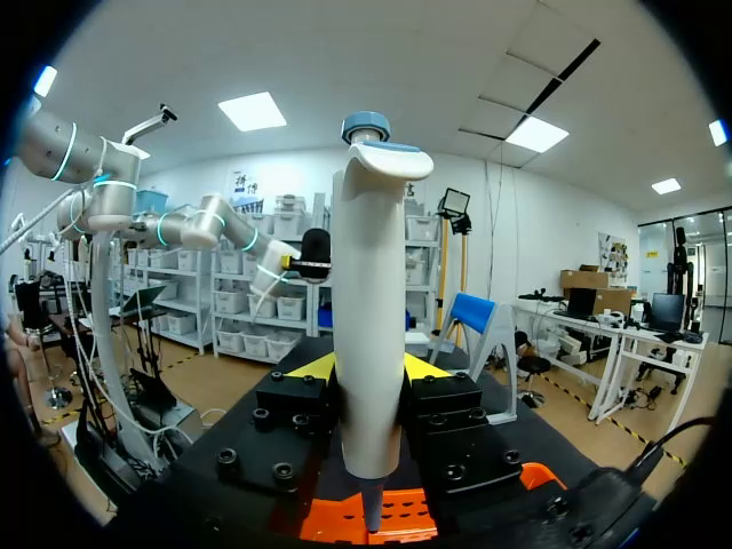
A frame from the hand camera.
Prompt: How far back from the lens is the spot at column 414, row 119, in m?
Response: 2.12 metres

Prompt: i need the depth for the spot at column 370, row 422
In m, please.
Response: 0.08 metres

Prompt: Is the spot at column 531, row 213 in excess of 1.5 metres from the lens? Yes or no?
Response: yes

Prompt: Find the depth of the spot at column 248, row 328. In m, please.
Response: 2.41 metres

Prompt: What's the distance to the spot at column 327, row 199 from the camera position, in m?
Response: 2.77 metres

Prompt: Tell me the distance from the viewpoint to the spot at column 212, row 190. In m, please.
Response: 2.78 metres

